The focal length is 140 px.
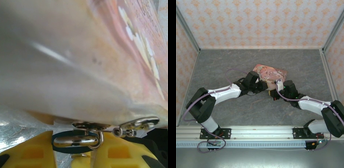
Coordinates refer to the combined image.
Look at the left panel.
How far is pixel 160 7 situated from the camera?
0.581 metres

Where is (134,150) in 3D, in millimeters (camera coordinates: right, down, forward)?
(23, 31, 69)

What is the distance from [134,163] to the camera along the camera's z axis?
5.9cm

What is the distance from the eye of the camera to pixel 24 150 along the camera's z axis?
0.064 metres

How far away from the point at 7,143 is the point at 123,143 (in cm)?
13.7

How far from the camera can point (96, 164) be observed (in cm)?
5.7

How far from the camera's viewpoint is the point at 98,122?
70 millimetres

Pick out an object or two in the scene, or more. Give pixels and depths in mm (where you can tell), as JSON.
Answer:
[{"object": "metal hasp", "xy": [91, 125], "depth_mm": 72}, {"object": "small metal clasp", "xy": [136, 124]}, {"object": "tiny blue padlock", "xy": [67, 148], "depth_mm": 73}]

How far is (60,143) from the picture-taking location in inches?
2.71

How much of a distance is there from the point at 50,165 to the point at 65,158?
0.637 feet

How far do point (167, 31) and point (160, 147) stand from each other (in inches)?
21.78

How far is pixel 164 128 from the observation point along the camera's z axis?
0.502 feet

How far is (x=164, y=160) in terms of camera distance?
131mm

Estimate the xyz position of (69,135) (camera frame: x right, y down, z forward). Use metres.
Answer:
(-0.007, 0.025, 0.071)
